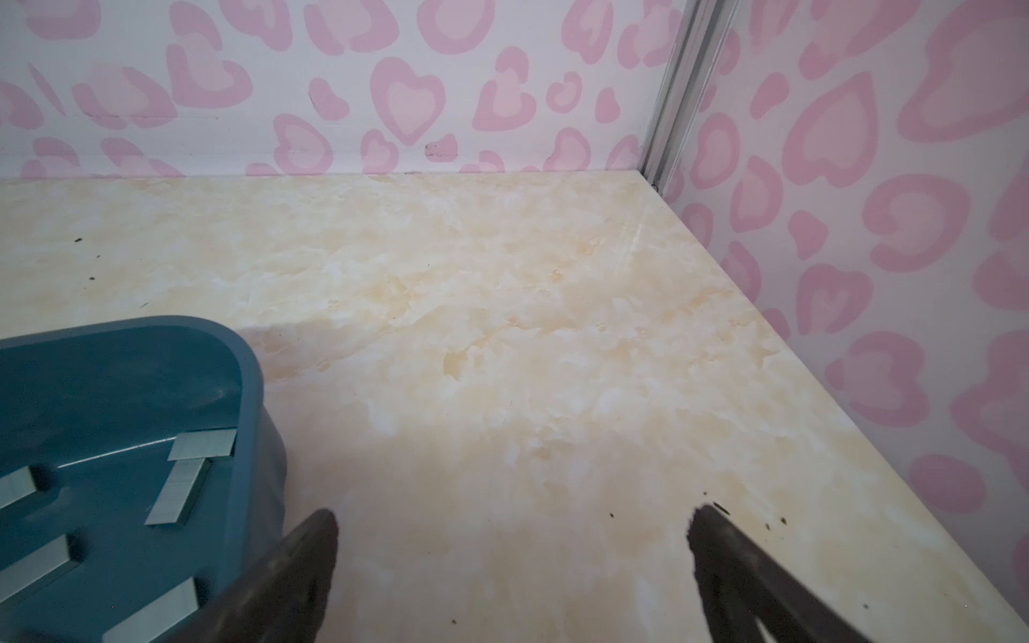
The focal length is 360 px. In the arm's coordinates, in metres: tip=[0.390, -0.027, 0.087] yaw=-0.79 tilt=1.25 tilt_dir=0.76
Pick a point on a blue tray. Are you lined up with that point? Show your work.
Blue tray: pixel (105, 387)
Spot straight below the gripper: (497, 593)
Offset right in the picture ≈ -0.171 m
Offset up in the picture ≈ 0.061 m
Picture right, in the arm's axes = (cos(yaw), sin(yaw)) = (cos(-0.79), sin(-0.79)) = (0.704, -0.710)
Picture up, in the arm's axes = (-sin(yaw), cos(yaw)) = (0.710, 0.704)
Move = offset right × picture right + offset up × picture up = -0.171 × (0.704, -0.710) + 0.061 × (0.710, 0.704) = (-0.077, 0.164) m
Goal = tip + move = (0.390, -0.027) + (-0.077, 0.164) = (0.313, 0.137) m
Length of the move = √((-0.077)² + 0.164²) = 0.181 m
Lined up (within 0.02 m)? 0.181 ≥ 0.02, so no
